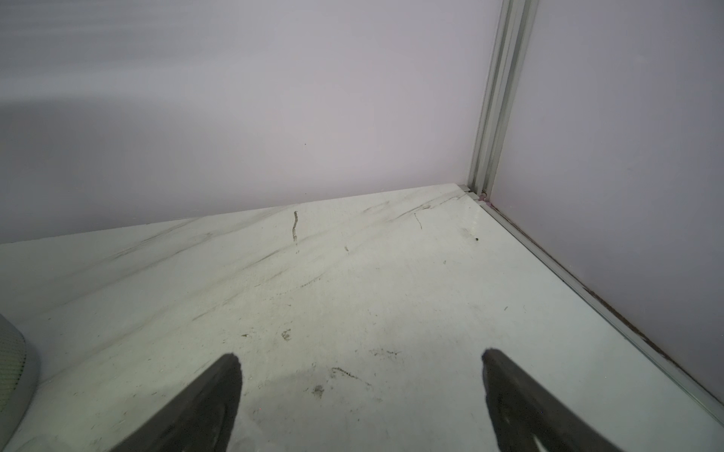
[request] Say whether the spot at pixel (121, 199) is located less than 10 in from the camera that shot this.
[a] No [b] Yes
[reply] [a]
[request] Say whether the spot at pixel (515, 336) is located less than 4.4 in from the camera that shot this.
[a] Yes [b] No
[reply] [b]
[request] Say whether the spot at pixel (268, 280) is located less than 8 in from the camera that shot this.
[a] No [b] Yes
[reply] [a]
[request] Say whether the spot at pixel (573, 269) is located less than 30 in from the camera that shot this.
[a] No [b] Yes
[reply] [b]
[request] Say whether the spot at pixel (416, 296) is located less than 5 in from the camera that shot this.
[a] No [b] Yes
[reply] [a]
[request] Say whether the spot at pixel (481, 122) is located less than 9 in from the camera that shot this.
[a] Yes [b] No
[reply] [b]
